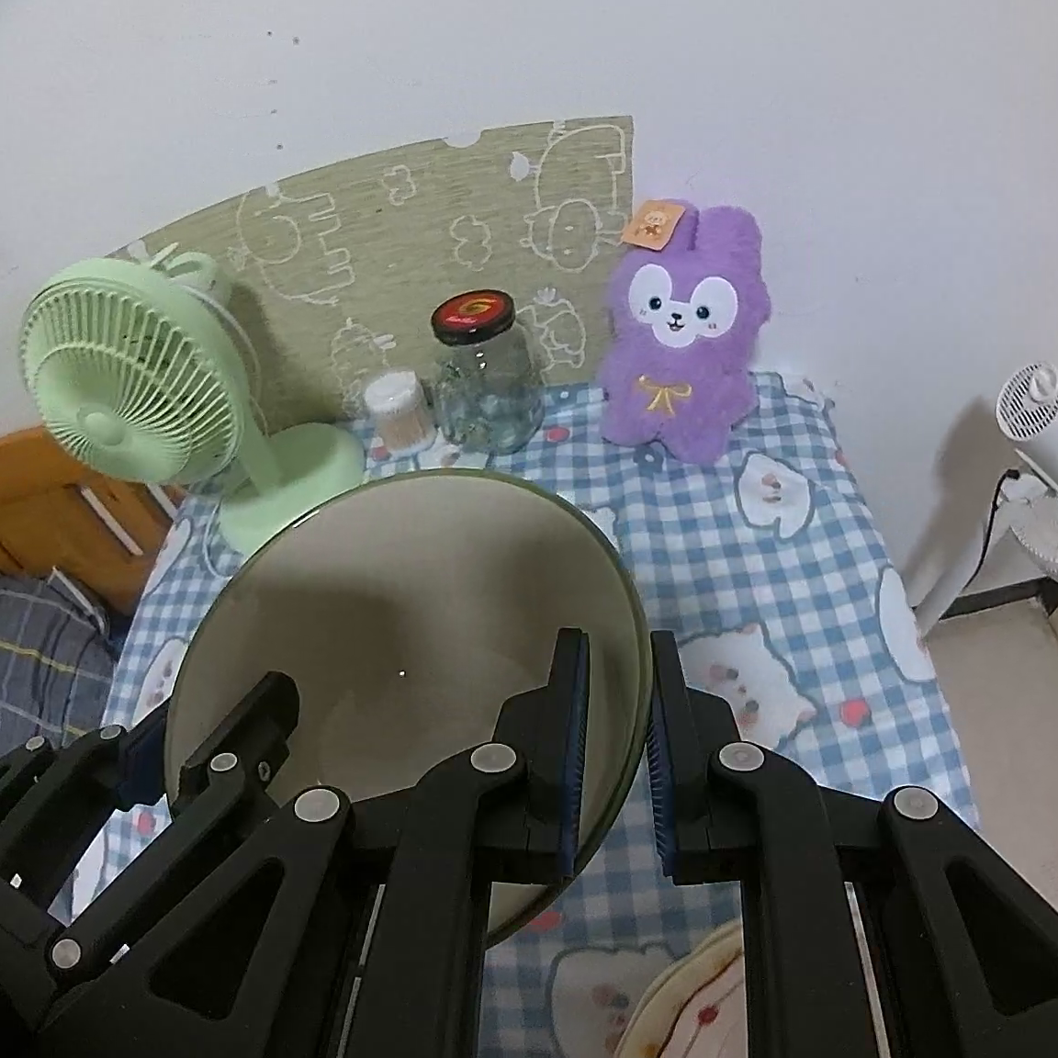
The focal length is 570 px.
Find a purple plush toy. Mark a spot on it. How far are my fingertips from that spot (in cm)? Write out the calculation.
Where the fingertips would meet: at (616, 661), depth: about 12.9 cm
Purple plush toy: at (689, 307), depth: about 42.8 cm
Forward = object depth - fingertip depth = 42.8 - 12.9 = 29.9 cm
Right of the fingertips: about 6.1 cm
Down from the fingertips: about -19.3 cm
Total distance = sqrt(forward^2 + right^2 + down^2) = sqrt(29.9^2 + 6.1^2 + (-19.3)^2) = 36.1 cm
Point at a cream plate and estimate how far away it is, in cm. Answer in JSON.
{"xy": [409, 605], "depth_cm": 16.7}
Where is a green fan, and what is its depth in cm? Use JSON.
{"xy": [133, 365], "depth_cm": 25.1}
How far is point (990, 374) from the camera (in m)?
0.605
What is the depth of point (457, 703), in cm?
16.2
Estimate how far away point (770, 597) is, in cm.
40.7
